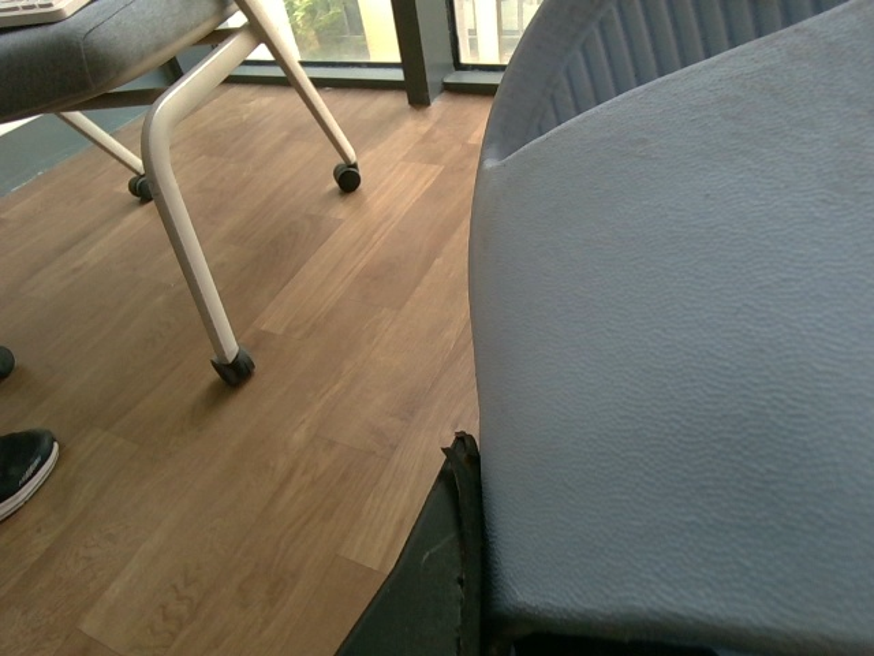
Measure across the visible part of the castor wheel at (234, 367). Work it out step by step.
Real size ~ 4.9 cm
Opposite edges: (219, 375), (252, 359)
Apparent size = sqrt((252 - 219)**2 + (375 - 359)**2) = 37 px
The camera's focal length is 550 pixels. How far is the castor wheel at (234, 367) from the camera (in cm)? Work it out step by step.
Depth = focal length * real size / apparent size = 550 * 4.9 / 37 = 72.8 cm
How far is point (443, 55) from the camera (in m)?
1.382
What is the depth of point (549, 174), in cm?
7.9
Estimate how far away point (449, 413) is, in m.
0.689
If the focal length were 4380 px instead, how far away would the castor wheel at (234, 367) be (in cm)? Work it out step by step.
Depth = focal length * real size / apparent size = 4380 * 4.9 / 37 = 580.1 cm
